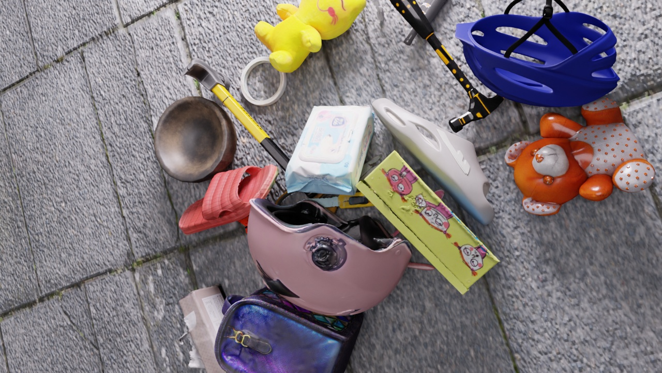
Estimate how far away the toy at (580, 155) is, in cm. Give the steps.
Edge pixels: (513, 178), (639, 143)
Physical span across the line of sight: about 19.0 cm
Span in the image = sqrt((639 - 513)^2 + (178 - 143)^2) = 131 px
Focal length: about 470 px
Distance from the camera = focal length * physical span / span in the image = 470 * 19.0 / 131 = 68.2 cm
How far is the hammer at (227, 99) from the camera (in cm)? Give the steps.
Edge pixels: (190, 63), (289, 158)
Physical span across the line of sight: about 24.2 cm
Span in the image = sqrt((289 - 190)^2 + (158 - 63)^2) = 137 px
Distance from the camera = focal length * physical span / span in the image = 470 * 24.2 / 137 = 83.0 cm
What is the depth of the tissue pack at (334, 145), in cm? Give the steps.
Edge pixels: (370, 107), (288, 192)
Physical span across the line of sight: about 19.5 cm
Span in the image = sqrt((370 - 288)^2 + (192 - 107)^2) = 118 px
Distance from the camera = focal length * physical span / span in the image = 470 * 19.5 / 118 = 77.7 cm
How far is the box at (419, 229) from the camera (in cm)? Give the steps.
Edge pixels: (374, 168), (479, 279)
Physical span across the line of sight: about 23.4 cm
Span in the image = sqrt((479 - 374)^2 + (279 - 168)^2) = 153 px
Distance from the camera = focal length * physical span / span in the image = 470 * 23.4 / 153 = 71.9 cm
